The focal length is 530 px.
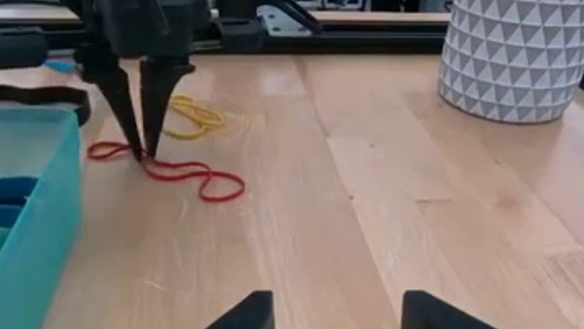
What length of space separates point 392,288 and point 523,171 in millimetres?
186

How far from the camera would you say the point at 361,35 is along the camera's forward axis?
2.137ft

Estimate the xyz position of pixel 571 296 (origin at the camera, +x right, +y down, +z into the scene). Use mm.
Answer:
(160, 76, 299)

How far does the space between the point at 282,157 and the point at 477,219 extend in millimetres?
154

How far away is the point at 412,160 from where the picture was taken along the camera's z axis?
429mm

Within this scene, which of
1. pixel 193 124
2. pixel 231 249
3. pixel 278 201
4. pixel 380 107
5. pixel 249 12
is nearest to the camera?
pixel 231 249

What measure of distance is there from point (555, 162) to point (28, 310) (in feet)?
1.300

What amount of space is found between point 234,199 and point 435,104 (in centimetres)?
25.5

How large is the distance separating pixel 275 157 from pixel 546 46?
0.809ft

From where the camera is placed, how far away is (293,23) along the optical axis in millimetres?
648

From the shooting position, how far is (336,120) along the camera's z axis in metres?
0.487

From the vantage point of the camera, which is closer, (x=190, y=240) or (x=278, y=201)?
(x=190, y=240)

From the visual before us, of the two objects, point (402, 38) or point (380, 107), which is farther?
point (402, 38)

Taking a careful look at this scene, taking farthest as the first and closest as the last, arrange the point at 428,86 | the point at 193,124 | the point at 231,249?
the point at 428,86 > the point at 193,124 > the point at 231,249

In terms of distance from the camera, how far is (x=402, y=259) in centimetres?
32.2

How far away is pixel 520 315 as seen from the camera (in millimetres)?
284

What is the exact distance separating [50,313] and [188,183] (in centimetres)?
14.1

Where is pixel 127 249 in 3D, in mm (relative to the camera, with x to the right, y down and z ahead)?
(-99, 51, 317)

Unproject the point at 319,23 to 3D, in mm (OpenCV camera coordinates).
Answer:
(34, -173, 684)

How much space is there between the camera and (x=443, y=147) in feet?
1.482

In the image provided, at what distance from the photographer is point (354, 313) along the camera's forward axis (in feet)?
0.921

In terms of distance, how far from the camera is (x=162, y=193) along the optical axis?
1.222ft

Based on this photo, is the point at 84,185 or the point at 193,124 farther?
the point at 193,124
